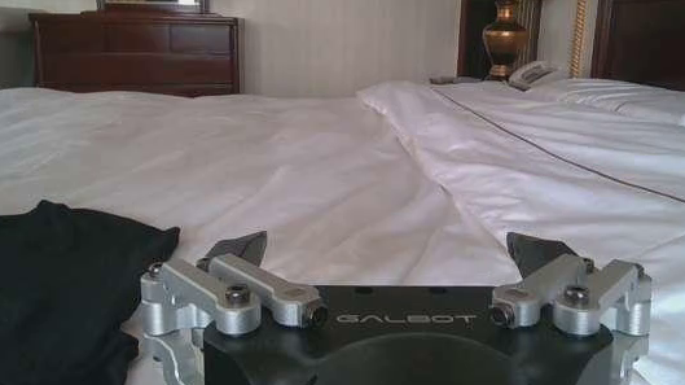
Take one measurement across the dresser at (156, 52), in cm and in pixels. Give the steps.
True size ≈ 116.2 cm
Edge pixels: (35, 48), (240, 56)
Apparent size = √((240 − 35)² + (56 − 48)²) = 205 px
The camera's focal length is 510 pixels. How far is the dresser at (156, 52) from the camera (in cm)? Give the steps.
Depth = focal length × true size ÷ apparent size = 510 × 116.2 ÷ 205 = 289.1 cm
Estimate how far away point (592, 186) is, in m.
0.623
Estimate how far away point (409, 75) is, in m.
3.789
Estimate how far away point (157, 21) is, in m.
2.990
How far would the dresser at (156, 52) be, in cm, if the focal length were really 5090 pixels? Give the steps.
Depth = focal length × true size ÷ apparent size = 5090 × 116.2 ÷ 205 = 2885.2 cm
